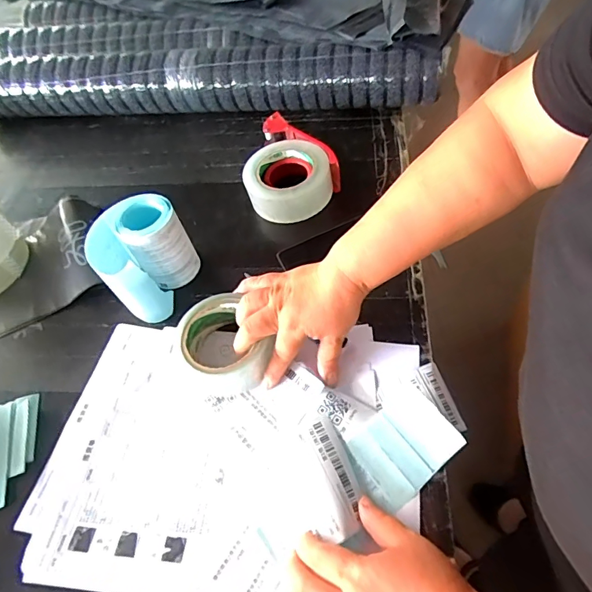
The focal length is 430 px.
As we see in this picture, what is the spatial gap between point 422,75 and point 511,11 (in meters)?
0.766

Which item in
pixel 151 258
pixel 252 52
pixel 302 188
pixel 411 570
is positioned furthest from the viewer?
pixel 252 52

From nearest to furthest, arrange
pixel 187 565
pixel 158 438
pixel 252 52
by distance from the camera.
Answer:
pixel 187 565 < pixel 158 438 < pixel 252 52

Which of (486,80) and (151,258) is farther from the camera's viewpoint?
(486,80)

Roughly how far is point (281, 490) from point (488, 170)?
341 mm

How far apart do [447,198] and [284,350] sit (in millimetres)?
215

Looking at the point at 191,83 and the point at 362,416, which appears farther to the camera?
the point at 191,83

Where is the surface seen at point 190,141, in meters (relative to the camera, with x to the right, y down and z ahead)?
(-0.182, -0.270, 0.749)

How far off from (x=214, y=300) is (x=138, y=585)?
0.841ft

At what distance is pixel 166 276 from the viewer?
0.541m

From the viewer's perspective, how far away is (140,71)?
711mm

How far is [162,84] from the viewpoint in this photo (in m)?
0.721

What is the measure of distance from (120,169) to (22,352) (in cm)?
33.7

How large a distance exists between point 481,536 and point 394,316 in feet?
2.655

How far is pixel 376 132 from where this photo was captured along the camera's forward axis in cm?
67.2

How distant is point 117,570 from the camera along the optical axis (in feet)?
1.317

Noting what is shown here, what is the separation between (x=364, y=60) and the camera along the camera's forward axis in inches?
24.94

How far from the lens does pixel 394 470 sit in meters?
0.410

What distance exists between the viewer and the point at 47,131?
820 millimetres

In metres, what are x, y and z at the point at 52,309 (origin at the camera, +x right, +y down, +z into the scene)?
(-0.302, 0.014, 0.573)

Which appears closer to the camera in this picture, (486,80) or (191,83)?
(191,83)

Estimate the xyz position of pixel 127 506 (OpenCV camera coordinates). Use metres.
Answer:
(-0.152, 0.190, 0.428)

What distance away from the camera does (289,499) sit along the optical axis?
40.6cm
